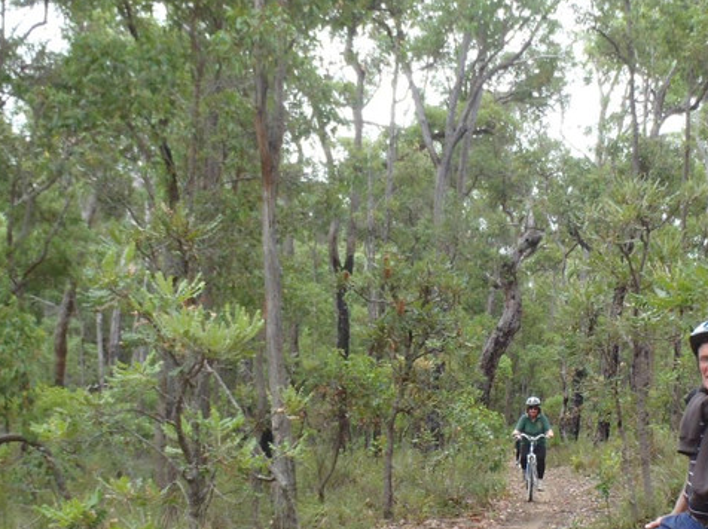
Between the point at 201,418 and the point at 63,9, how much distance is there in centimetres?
1169

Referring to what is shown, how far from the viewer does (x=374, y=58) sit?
27.6 metres

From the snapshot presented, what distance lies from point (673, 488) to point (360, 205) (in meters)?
18.9

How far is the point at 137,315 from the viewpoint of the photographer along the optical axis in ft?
22.3

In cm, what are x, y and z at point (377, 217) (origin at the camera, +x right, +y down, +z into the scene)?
(75, -133, 2863)

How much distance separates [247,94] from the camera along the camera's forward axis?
15.3 meters

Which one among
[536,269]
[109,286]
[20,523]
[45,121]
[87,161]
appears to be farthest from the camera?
[536,269]

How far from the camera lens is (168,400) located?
24.8ft

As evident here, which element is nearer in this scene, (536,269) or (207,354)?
(207,354)

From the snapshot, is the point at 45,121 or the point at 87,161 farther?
the point at 87,161

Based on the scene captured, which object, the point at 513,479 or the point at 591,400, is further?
the point at 513,479

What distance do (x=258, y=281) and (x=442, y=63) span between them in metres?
12.9

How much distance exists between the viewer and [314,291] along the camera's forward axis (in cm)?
2169

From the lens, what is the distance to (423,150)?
3048 centimetres

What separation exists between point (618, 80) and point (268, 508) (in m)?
20.2

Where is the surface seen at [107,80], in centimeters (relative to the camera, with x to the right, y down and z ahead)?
(-331, -246, 1427)

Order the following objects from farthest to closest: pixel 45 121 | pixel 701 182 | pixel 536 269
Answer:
pixel 536 269
pixel 45 121
pixel 701 182

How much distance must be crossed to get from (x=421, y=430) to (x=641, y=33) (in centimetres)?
854

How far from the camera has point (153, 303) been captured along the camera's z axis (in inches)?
262

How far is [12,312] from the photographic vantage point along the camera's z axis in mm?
10712

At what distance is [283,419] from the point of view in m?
9.17

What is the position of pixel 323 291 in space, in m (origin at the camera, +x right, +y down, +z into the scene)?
(-0.67, 0.70, 22.87)

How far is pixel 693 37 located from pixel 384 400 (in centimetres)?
803
